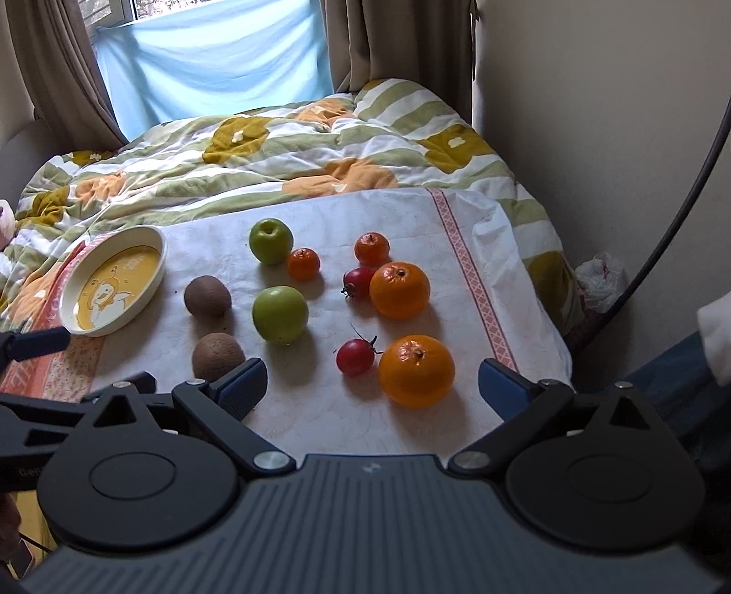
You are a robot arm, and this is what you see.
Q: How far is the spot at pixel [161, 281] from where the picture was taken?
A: ~0.397 meters
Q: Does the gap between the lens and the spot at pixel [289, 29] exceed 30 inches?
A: yes
